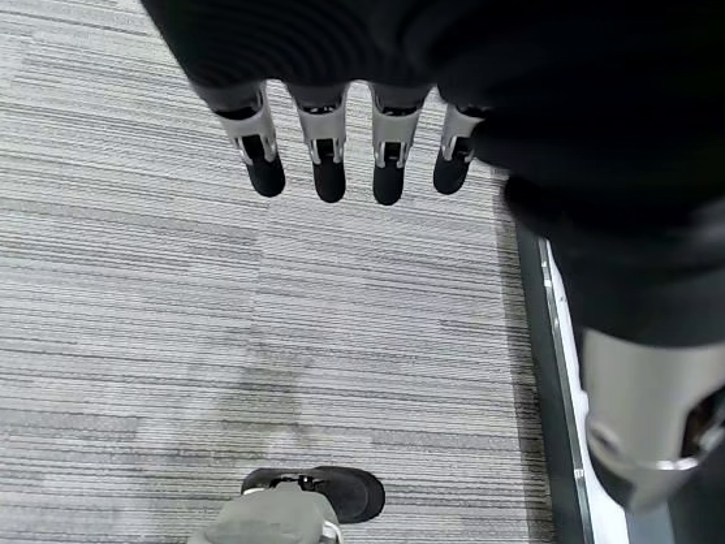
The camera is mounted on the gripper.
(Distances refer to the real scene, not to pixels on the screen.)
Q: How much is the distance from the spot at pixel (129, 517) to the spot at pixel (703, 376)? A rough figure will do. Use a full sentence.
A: The 3D distance between the spot at pixel (129, 517) and the spot at pixel (703, 376) comes to 64 centimeters.
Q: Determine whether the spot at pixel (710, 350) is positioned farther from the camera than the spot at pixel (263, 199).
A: no
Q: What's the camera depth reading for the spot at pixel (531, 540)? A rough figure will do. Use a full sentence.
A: The estimated depth of the spot at pixel (531, 540) from the camera is 57 centimeters.
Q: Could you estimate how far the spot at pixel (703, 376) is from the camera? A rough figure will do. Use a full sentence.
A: From the viewpoint of this photo, the spot at pixel (703, 376) is 6 centimeters away.
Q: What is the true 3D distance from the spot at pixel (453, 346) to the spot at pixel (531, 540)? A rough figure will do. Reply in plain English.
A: Straight-line distance, the spot at pixel (453, 346) to the spot at pixel (531, 540): 30 centimeters.
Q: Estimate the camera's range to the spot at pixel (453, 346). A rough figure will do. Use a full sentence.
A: Seen from the camera, the spot at pixel (453, 346) lies at a depth of 67 centimeters.
